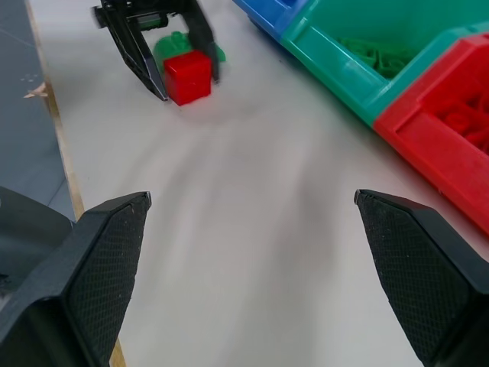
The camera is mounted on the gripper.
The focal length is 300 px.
Prompt: Measure the width of the red block at pixel column 187, row 70 from the image. Answer in cm. Answer in a sentence.
Response: I'd estimate 3.7 centimeters.

Prompt: the depth at the blue bin at pixel column 273, row 15? Answer in cm. Tell me briefly.
Response: 26.8 centimeters from the camera.

Prompt: Say how far the red block at pixel column 187, row 70 is from the blue bin at pixel column 273, row 15. Answer in cm. Tell me briefly.
Response: Around 10.8 centimeters, point to point.

